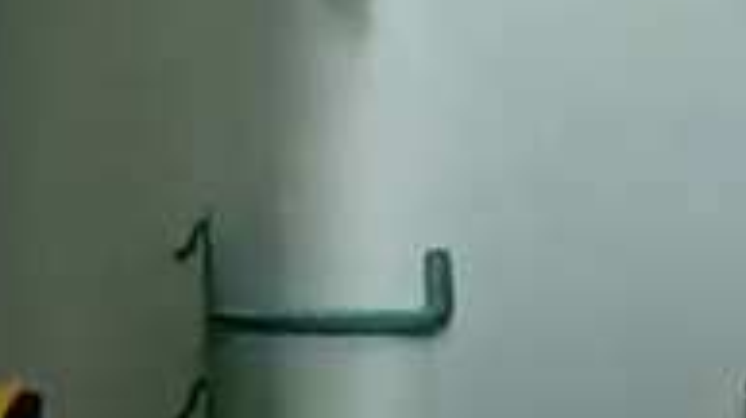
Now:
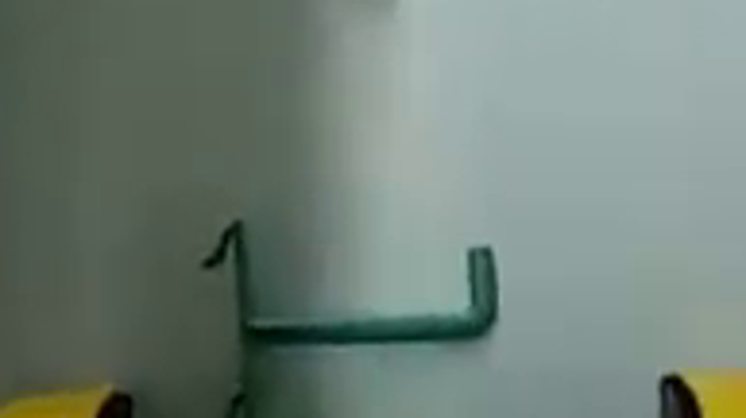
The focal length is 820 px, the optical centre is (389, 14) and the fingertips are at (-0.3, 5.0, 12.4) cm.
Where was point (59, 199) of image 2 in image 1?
[45, 192]
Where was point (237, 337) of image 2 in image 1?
[202, 325]
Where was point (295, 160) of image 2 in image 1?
[266, 163]
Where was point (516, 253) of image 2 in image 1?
[477, 256]
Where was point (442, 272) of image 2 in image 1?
[402, 272]
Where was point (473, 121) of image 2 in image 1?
[439, 130]
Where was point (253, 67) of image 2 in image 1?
[231, 74]
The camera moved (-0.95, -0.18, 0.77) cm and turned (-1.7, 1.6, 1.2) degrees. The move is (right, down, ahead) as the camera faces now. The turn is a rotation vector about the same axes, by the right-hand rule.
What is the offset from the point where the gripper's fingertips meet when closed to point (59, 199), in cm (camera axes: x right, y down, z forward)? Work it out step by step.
In image 1: (45, 192)
Lens distortion: too large to triangulate
Depth ≈ 13.5 cm
Right of the camera ≈ -5.9 cm
Down from the camera ≈ 3.3 cm
Offset = (right, down, depth) - fingertips = (-5.9, 3.3, 13.5) - (-0.3, 5.0, 12.4) = (-5.6, -1.7, 1.1) cm
Between the fingers? no
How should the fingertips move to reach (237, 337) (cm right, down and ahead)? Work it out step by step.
In image 1: (202, 325)
Lens distortion: noticeable, but triangulation still works here
Without the rotation = (202, 325) rotated by (1.7, -1.6, -1.2) degrees = (186, 303)
Shift in x = 186 - 237 = -51 px
Pixels from centre = 186 - 389 = -203 px
Depth = (focal length * move right - pixels from centre * move ahead) / shift = (820 * (-0.95) - (-203) * 0.77) / (-51) = (-779 - (-156.31)) / (-51) = -622.69 / (-51) = 12.2 cm
Right of the camera ≈ -2.4 cm
Down from the camera ≈ 5.1 cm
Offset = (right, down, depth) - fingertips = (-2.4, 5.1, 12.2) - (-0.3, 5.0, 12.4) = (-2.1, 0.1, -0.2) cm
Between the fingers? maybe
